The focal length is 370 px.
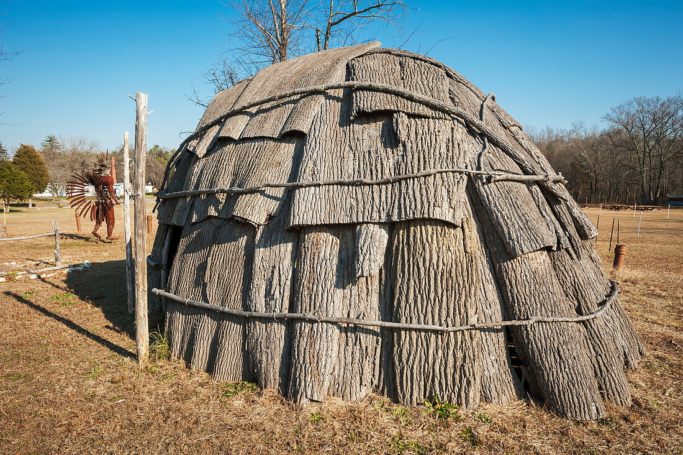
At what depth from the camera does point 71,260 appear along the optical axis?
11164 millimetres

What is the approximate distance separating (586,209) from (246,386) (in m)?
40.5

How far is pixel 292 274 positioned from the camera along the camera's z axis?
13.7 ft

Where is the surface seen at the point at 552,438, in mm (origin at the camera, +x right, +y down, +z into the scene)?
(1912, 1912, 3340)

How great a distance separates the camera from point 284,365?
4031 millimetres

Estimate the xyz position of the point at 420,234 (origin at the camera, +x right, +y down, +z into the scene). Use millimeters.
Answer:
(836, 76, 3918)

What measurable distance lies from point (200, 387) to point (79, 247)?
12.4 metres

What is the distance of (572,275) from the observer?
414 cm

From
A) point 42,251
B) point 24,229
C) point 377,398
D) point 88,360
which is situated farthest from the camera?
point 24,229

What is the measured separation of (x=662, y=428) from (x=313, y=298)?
3.56 m

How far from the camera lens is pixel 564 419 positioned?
3.58 meters

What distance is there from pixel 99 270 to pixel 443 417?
32.9 feet

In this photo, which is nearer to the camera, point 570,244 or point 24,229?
point 570,244

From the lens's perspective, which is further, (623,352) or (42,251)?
(42,251)

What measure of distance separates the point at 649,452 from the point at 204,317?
183 inches

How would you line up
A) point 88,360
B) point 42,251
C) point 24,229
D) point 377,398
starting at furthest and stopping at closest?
point 24,229
point 42,251
point 88,360
point 377,398

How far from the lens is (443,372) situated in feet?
12.3

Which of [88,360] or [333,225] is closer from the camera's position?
[333,225]

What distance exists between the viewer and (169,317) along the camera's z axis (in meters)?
5.00

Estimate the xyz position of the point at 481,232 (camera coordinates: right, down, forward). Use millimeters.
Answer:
(1567, 59, 4121)

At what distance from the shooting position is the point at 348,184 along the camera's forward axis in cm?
414

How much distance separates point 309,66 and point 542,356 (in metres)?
4.85

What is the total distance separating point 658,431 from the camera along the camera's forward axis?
344 cm
